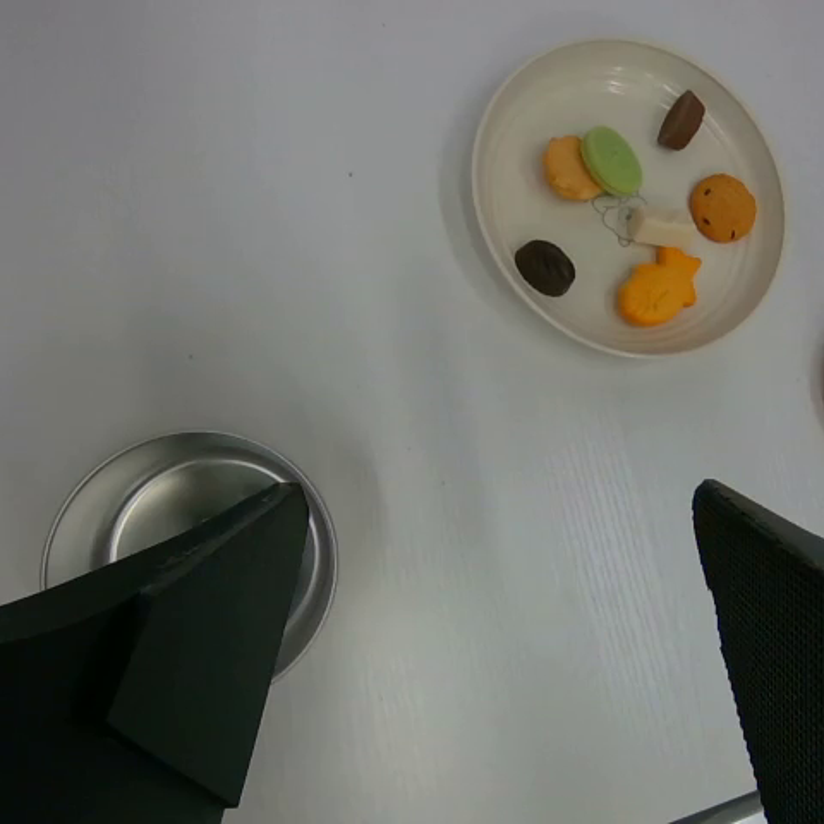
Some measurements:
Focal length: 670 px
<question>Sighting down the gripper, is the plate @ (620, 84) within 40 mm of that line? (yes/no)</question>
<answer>no</answer>
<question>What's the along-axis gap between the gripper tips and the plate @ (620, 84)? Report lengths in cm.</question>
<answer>34.2 cm</answer>
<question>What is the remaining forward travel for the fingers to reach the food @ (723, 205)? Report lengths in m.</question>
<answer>0.287 m</answer>
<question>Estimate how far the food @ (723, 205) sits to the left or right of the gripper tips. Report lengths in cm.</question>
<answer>14.2 cm to the right</answer>
